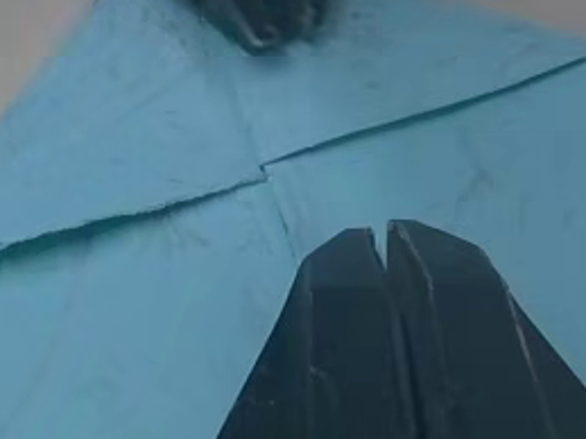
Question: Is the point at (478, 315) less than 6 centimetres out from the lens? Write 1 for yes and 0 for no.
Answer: 0

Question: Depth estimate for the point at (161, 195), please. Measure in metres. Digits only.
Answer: 0.111

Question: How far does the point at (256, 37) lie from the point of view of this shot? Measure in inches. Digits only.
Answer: 4.6

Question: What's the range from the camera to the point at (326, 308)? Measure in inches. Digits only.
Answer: 3.0

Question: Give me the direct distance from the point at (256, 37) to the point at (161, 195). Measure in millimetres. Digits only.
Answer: 25

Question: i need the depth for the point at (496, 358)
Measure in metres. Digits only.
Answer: 0.070

